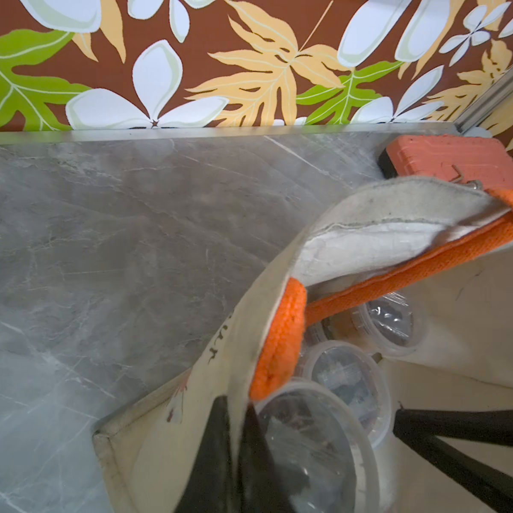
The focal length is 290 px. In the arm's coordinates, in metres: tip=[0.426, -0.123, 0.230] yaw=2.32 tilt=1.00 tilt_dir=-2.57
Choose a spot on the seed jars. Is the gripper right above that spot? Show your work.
Seed jars: pixel (346, 382)
Where the gripper would land: (172, 420)
Offset right in the image: about 0.112 m
Offset up in the image: about 0.022 m
Image right, in the arm's axes = (cos(yaw), sin(yaw)) = (cos(2.32), sin(2.32)) = (-0.681, 0.732)
Image up, in the arm's axes = (-sin(yaw), cos(yaw)) = (-0.732, -0.681)
Move = offset right * image right + offset up * image up = 0.112 * (-0.681, 0.732) + 0.022 * (-0.732, -0.681) = (-0.092, 0.067) m
New position = tip + move = (0.426, -0.123) + (-0.092, 0.067) = (0.334, -0.056) m
Distance to move = sqrt((-0.092)^2 + 0.067^2) = 0.114 m
Lined up (within 0.02 m)? 0.114 >= 0.02, so no
